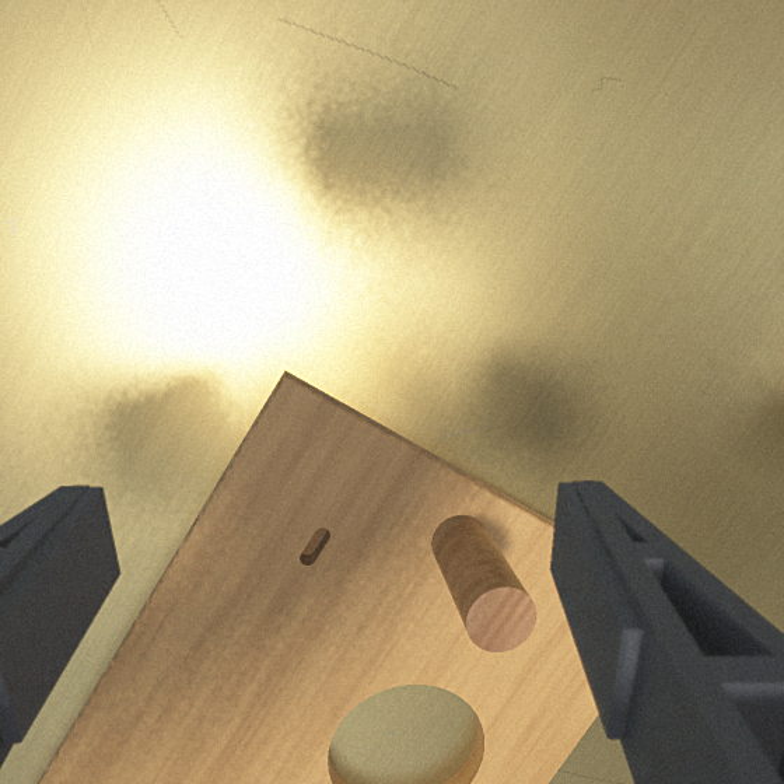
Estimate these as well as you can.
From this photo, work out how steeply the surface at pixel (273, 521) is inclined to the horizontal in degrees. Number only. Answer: 0
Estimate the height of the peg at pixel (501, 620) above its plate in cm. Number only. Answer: 4
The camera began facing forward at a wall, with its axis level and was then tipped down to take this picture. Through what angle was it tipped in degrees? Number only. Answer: 74
